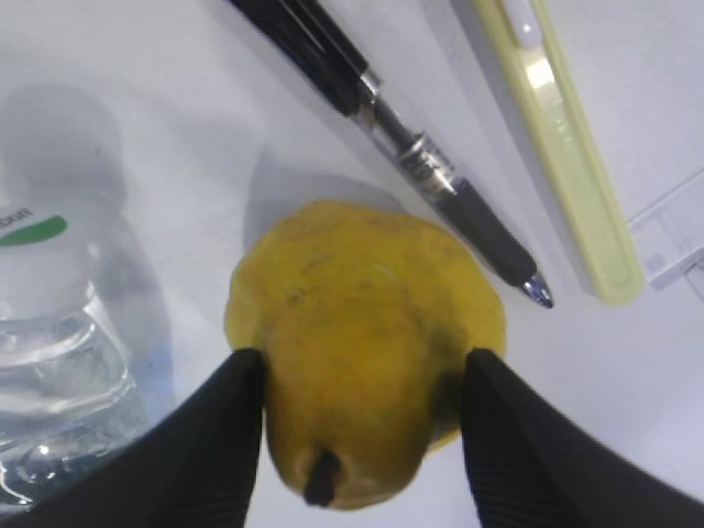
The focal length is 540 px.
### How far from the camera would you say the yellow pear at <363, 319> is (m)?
approximately 0.110 meters

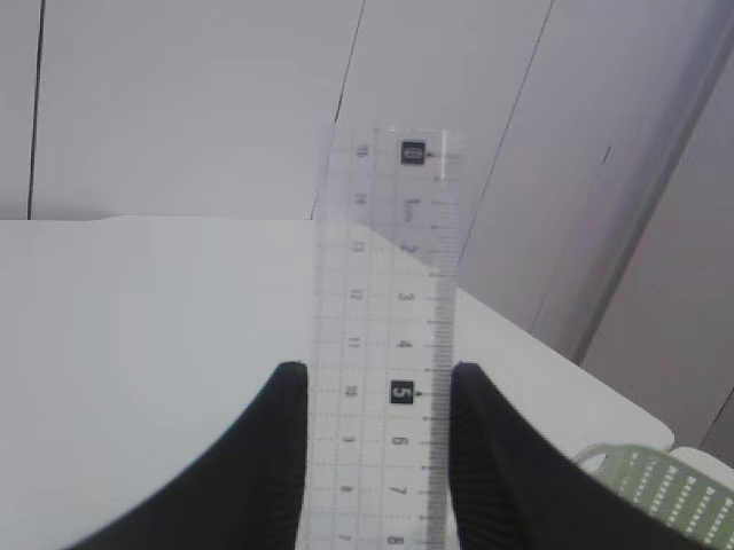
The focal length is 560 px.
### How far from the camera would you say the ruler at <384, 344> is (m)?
approximately 0.117 meters

